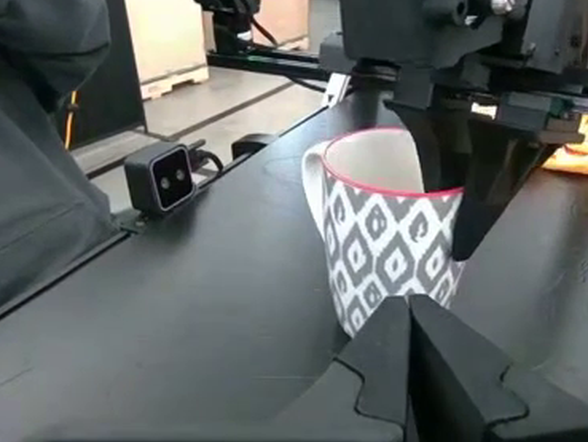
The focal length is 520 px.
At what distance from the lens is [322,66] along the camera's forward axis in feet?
0.926

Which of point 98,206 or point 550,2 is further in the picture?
point 98,206

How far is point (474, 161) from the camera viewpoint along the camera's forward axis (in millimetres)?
228

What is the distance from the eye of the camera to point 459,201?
0.240 m

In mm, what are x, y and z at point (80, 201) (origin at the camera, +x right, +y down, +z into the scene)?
(-292, -26, 747)

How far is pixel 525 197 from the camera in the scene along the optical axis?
0.450 m

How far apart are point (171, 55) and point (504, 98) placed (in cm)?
340.8

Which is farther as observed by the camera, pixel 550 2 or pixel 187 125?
pixel 187 125

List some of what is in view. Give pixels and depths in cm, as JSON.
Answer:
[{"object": "white mug", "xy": [384, 249], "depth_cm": 24.7}]

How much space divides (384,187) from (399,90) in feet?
0.231

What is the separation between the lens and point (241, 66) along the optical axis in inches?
33.78

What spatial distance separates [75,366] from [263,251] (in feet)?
0.477

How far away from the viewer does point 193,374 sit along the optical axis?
0.282 metres

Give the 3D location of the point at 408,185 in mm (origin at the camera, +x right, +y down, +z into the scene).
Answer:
(67, -20, 293)

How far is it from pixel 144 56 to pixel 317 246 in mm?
3106

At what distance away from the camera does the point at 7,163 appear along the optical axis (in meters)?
0.658

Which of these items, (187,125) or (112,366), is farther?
(187,125)

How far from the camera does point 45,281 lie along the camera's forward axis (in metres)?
0.359
